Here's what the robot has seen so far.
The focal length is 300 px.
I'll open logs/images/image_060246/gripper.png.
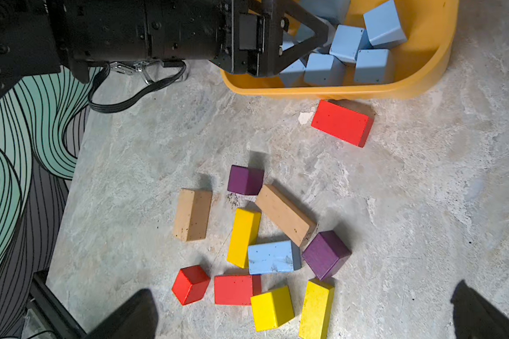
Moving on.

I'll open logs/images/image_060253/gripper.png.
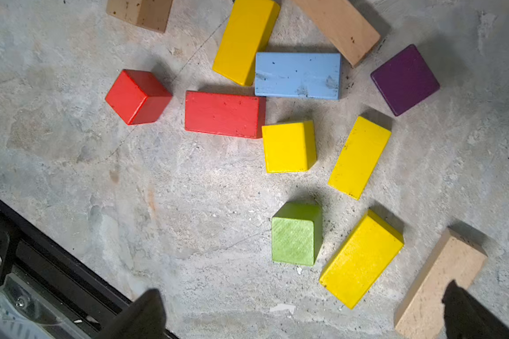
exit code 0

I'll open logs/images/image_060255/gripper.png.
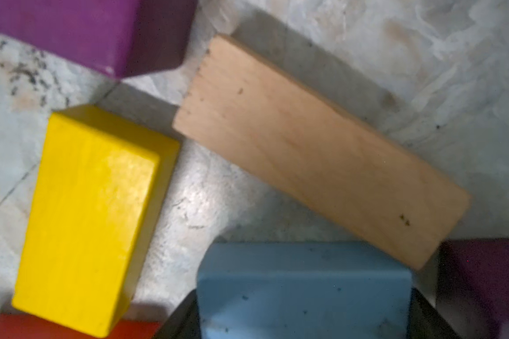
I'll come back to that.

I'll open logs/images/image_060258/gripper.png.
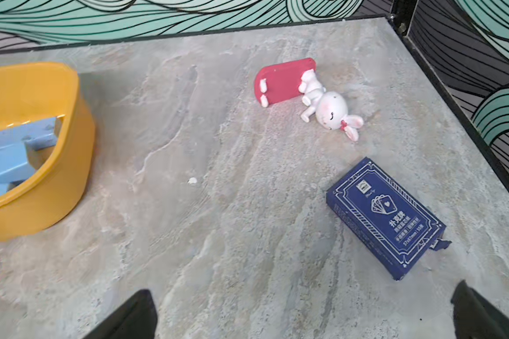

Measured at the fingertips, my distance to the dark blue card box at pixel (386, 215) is 0.196 m.
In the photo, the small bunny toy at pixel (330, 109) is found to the right of the gripper.
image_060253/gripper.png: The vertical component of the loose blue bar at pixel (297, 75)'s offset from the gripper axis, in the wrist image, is 0.030 m up.
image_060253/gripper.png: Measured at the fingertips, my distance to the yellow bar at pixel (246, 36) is 0.171 m.
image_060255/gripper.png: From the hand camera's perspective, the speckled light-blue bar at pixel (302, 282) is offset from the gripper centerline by 0.017 m up.
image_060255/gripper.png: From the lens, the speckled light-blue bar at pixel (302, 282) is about 0.082 m away.
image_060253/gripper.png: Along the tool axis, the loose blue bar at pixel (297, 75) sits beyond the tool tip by 0.139 m.
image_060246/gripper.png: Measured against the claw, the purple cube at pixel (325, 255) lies right.
